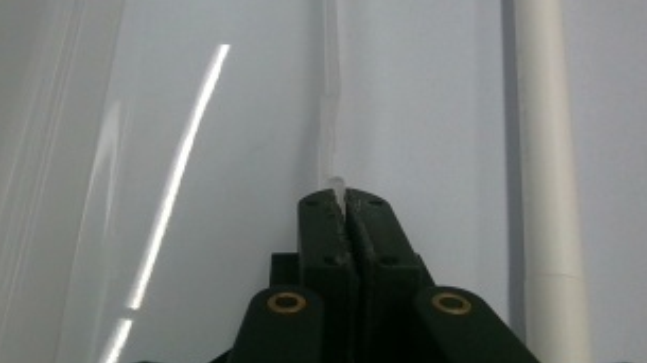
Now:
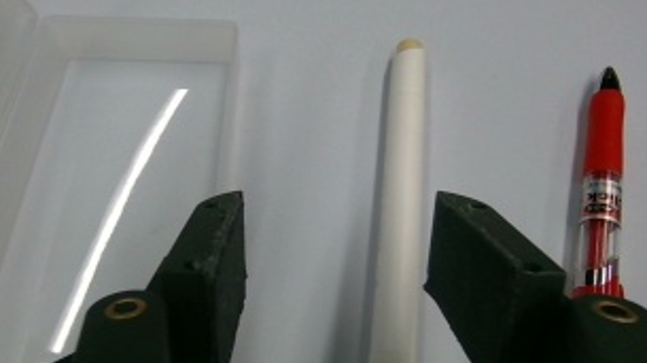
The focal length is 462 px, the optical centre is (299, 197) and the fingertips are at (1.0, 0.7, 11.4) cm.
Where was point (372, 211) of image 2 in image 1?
[505, 125]
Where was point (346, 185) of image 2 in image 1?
[471, 96]
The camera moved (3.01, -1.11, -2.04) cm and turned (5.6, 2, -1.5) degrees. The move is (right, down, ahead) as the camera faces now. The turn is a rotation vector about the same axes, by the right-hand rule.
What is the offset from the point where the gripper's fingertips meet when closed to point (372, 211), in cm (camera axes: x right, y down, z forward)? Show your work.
Same point in image 1: (505, 125)
Lens distortion: small
Without the rotation = (505, 125) rotated by (-5.6, -2, 1.5) degrees = (485, 176)
Shift in x = 485 - 372 = 113 px
Pixels from centre = 485 - 299 = 186 px
Depth = (focal length × move right - pixels from centre × move ahead) / shift = (462 × 3.01 - 186 × (-2.04)) / 113 = (1390.62 - (-379.44)) / 113 = 1770.06 / 113 = 15.7 cm
Right of the camera = (x - centre x) × depth / focal length = (372 - 299) × 15.7 / 462 = 2.5 cm
Down from the camera = (y - centre y) × depth / focal length = (211 - 197) × 15.7 / 462 = 0.5 cm
Offset = (right, down, depth) - fingertips = (2.5, 0.5, 15.7) - (1.0, 0.7, 11.4) = (1.5, -0.2, 4.3) cm
If I closed now, would that point be between the fingertips? no
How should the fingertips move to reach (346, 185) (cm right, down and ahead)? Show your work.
Same point in image 1: (471, 96)
Lens distortion: small
Without the rotation = (471, 96) rotated by (-5.6, -2, 1.5) degrees = (452, 148)
Shift in x = 452 - 346 = 106 px
Pixels from centre = 452 - 299 = 153 px
Depth = (focal length × move right - pixels from centre × move ahead) / shift = (462 × 3.01 - 153 × (-2.04)) / 106 = (1390.62 - (-312.12)) / 106 = 1702.74 / 106 = 16.1 cm
Right of the camera = (x - centre x) × depth / focal length = (346 - 299) × 16.1 / 462 = 1.6 cm
Down from the camera = (y - centre y) × depth / focal length = (185 - 197) × 16.1 / 462 = -0.4 cm
Offset = (right, down, depth) - fingertips = (1.6, -0.4, 16.1) - (1.0, 0.7, 11.4) = (0.6, -1.1, 4.7) cm
If I closed now, would that point be between the fingertips? no
